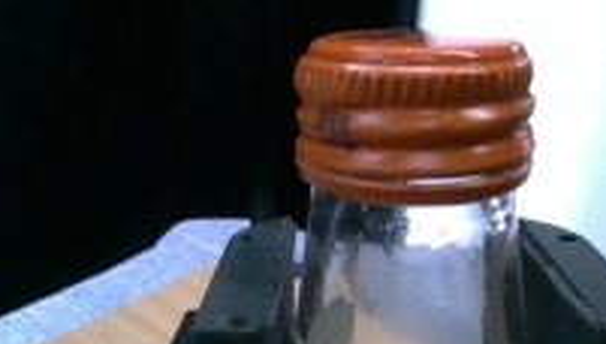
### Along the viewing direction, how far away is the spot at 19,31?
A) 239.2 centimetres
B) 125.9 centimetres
B

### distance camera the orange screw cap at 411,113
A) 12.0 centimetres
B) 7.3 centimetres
B

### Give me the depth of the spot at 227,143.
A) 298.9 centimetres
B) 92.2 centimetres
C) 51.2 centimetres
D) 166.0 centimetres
D

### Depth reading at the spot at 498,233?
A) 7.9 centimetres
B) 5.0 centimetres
A

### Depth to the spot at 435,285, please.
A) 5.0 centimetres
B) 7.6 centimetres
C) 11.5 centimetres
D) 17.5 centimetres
B

